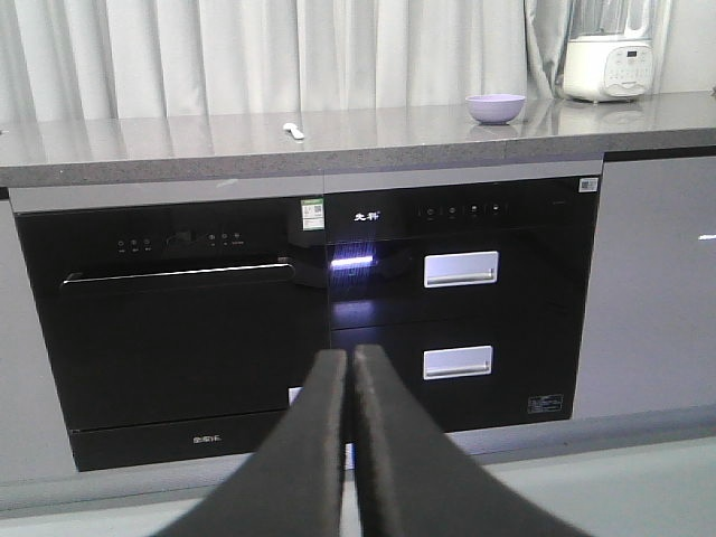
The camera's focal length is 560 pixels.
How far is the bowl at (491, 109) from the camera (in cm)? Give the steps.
Real span ≈ 11.2 cm
Edge pixels: (469, 109), (520, 109)
Apparent span = 520 − 469 = 51 px
Depth = focal length × real span / apparent span = 560 × 11.2 / 51 = 123.0 cm
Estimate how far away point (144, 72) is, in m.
1.59
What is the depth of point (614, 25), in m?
1.62
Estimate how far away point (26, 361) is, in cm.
115.7
